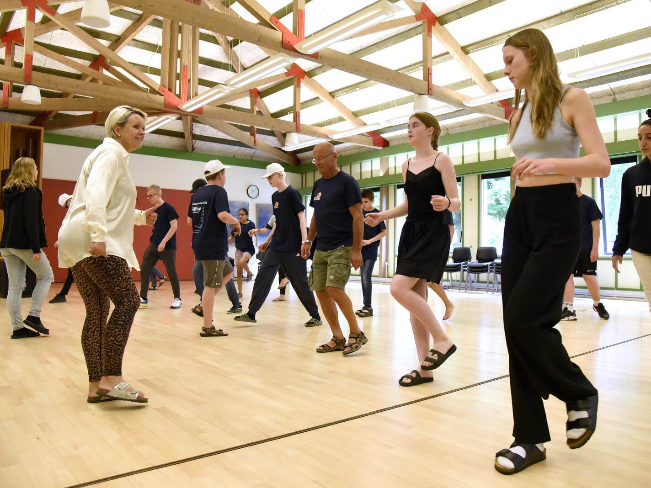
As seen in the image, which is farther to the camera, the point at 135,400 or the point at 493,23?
the point at 493,23

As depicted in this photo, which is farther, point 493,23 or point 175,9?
point 493,23

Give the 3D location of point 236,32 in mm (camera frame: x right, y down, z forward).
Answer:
(-1243, -2966, 7019)

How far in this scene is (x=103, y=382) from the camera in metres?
2.35

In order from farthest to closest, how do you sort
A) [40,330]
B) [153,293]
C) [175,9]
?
[153,293], [175,9], [40,330]

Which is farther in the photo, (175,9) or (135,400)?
(175,9)

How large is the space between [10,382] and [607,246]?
1045 cm

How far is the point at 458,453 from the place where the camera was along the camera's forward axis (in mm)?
1719

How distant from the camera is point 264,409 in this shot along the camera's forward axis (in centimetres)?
226

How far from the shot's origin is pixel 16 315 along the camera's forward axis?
4.17m

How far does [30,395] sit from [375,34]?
31.6 feet

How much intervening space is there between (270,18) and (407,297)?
20.4 feet

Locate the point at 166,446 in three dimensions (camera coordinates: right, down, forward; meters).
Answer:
(-0.57, 0.73, 1.81)

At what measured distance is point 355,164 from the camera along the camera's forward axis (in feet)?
50.7

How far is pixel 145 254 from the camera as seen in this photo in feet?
21.3

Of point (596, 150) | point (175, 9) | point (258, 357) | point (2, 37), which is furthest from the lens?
point (2, 37)

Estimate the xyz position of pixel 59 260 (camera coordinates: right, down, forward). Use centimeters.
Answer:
(-115, 7, 219)

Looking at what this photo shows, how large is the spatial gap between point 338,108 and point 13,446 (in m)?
12.0

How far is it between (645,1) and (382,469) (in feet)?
30.3

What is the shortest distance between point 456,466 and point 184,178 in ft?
46.1

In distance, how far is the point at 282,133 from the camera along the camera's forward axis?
16302mm

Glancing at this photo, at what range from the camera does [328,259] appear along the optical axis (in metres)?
3.60

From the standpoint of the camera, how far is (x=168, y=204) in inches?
256
